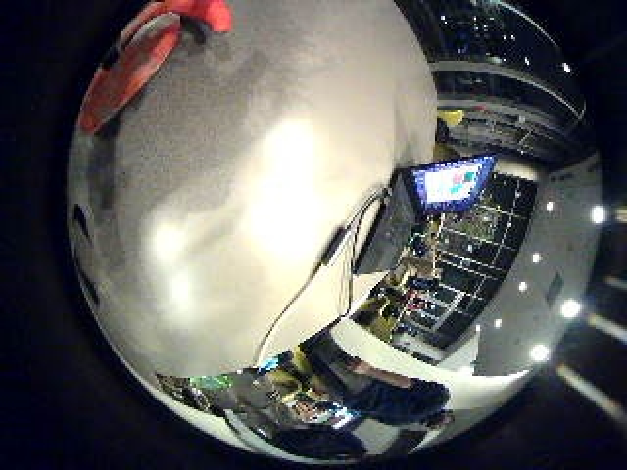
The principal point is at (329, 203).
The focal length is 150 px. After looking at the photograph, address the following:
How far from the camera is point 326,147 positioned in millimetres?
167

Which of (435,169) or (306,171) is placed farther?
(435,169)

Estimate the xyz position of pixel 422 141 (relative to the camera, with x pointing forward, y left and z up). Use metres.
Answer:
(0.472, -0.327, 0.198)

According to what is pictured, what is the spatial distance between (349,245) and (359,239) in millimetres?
28

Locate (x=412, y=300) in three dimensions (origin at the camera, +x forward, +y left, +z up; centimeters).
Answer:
(236.8, -162.1, -213.0)

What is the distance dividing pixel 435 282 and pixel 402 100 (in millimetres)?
6236

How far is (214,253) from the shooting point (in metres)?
0.10

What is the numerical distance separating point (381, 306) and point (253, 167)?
2.75 m

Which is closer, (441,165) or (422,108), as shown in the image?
(441,165)

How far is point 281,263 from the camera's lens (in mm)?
156

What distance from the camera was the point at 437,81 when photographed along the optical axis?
1.92 meters

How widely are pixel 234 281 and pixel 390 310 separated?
12.053ft

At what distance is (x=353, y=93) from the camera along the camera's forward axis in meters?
0.18

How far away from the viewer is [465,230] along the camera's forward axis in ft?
12.08

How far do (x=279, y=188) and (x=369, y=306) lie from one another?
2765 mm

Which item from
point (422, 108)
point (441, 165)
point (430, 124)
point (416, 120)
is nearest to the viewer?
point (441, 165)

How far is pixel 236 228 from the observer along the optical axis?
0.370 ft

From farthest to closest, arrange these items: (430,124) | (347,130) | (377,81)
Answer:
(430,124), (377,81), (347,130)

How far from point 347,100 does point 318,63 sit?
0.06m

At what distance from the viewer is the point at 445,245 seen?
431.6 cm

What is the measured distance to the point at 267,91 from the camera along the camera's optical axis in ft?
0.34

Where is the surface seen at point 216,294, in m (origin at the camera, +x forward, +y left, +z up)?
(0.103, 0.115, -0.098)

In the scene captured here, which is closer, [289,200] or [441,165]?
[289,200]
